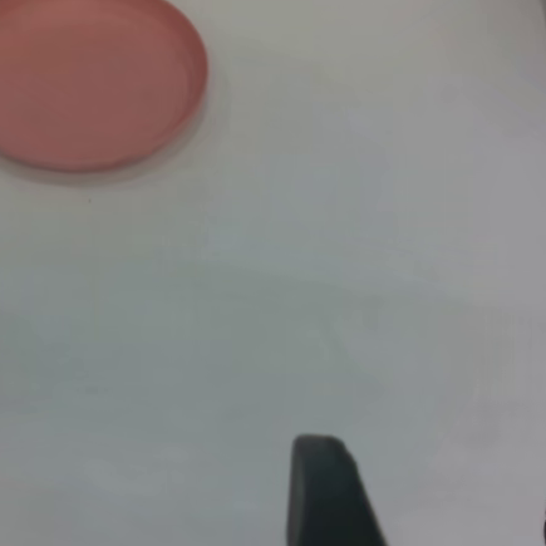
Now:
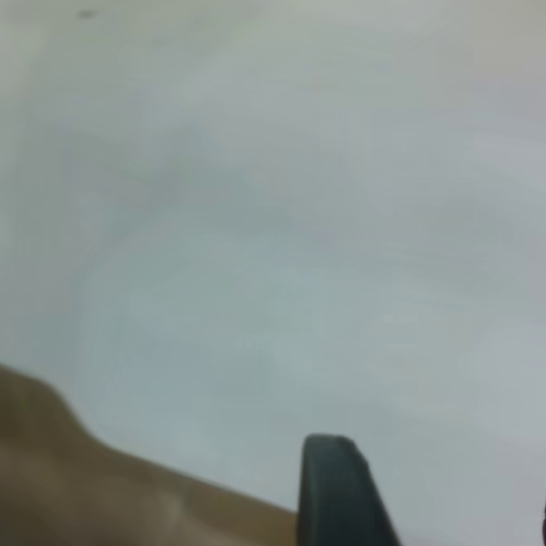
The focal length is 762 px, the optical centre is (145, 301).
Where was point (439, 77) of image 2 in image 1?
[189, 212]
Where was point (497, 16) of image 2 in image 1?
[229, 163]
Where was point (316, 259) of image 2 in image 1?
[102, 374]
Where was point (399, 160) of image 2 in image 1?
[165, 281]
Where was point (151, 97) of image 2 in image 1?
out of view
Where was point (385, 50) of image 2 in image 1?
[142, 193]
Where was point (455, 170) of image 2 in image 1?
[212, 286]
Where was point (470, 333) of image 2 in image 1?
[245, 425]
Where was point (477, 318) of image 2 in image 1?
[249, 411]
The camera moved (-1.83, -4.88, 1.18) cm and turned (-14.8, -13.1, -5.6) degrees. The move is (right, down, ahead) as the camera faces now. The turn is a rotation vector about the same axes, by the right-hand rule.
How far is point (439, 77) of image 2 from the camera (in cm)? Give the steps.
Same point in image 1: (189, 212)
Lens distortion: small
Corrected for the turn = (189, 212) rotated by (14.8, 13.1, 5.6) degrees = (400, 7)
Shift in y = 7 - 77 = -70 px
Pixels from centre = 7 - 301 = -294 px
Depth = (focal length * move down - pixels from centre * move ahead) / shift = (762 * (-4.88) - (-294) * 1.18) / (-70) = (-3718.56 - (-346.92)) / (-70) = -3371.64 / (-70) = 48.2 cm
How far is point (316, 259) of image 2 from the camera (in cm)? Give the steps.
Same point in image 1: (102, 374)
Lens distortion: small
Corrected for the turn = (102, 374) rotated by (14.8, 13.1, 5.6) degrees = (281, 179)
Shift in y = 179 - 259 = -80 px
Pixels from centre = 179 - 301 = -122 px
Depth = (focal length * move down - pixels from centre * move ahead) / shift = (762 * (-4.88) - (-122) * 1.18) / (-80) = (-3718.56 - (-143.96)) / (-80) = -3574.6 / (-80) = 44.7 cm
